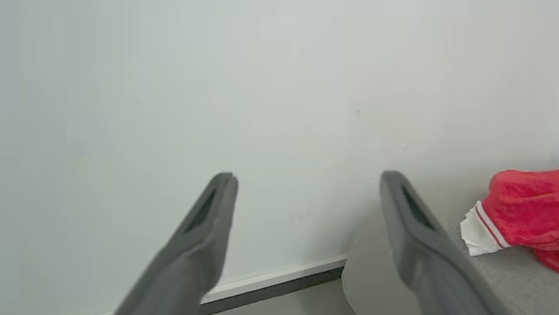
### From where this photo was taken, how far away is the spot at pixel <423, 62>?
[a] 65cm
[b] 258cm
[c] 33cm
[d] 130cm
a

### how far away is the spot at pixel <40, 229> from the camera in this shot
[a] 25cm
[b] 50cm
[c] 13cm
b

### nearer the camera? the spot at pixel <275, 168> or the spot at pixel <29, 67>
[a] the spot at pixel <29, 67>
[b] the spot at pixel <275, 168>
a

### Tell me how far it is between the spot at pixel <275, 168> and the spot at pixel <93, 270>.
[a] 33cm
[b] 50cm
a

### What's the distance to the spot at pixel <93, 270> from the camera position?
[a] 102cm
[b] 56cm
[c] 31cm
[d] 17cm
b

